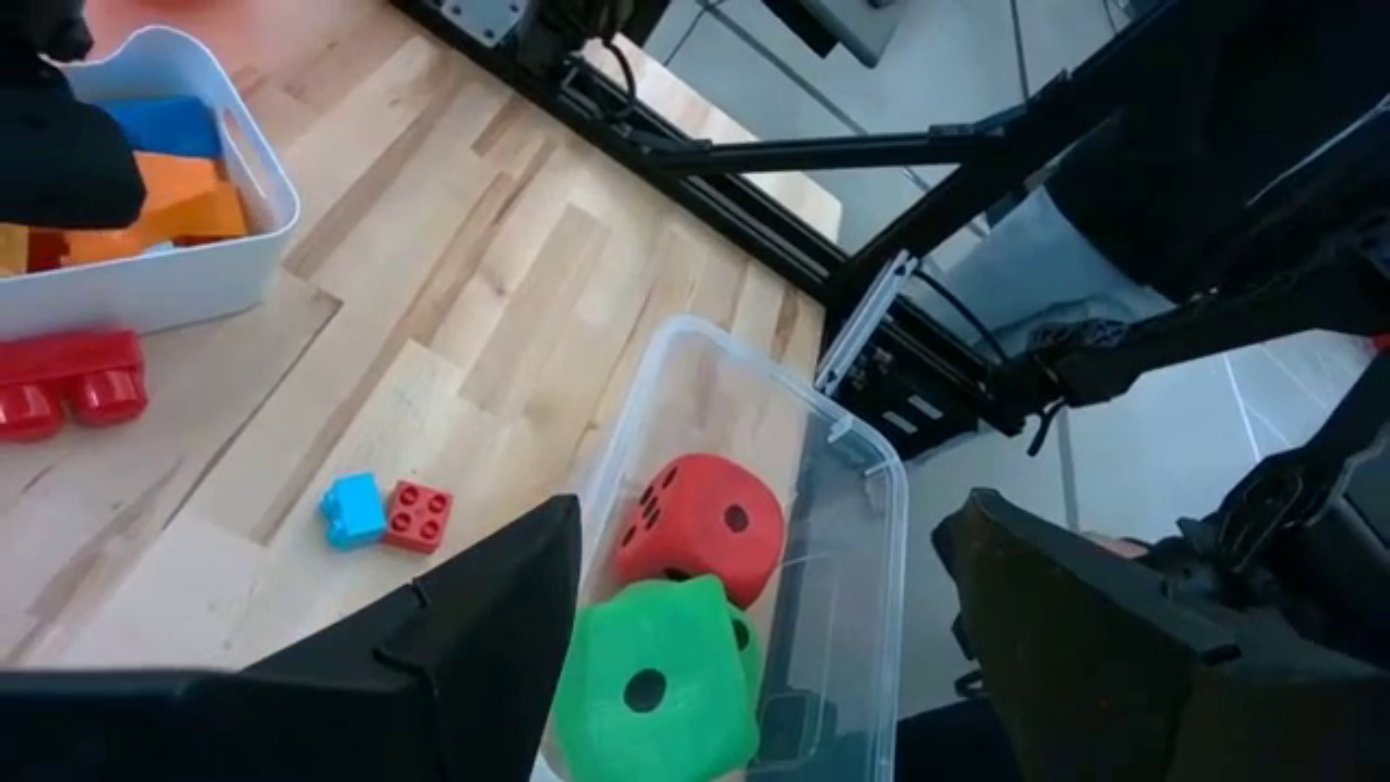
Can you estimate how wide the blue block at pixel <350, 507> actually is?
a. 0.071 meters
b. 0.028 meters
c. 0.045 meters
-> b
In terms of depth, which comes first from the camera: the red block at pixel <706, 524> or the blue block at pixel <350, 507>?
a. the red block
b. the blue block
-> b
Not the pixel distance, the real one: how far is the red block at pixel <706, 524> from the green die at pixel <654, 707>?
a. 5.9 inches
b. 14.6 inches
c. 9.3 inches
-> a
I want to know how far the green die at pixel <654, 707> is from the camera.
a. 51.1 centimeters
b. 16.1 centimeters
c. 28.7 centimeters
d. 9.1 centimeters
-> c
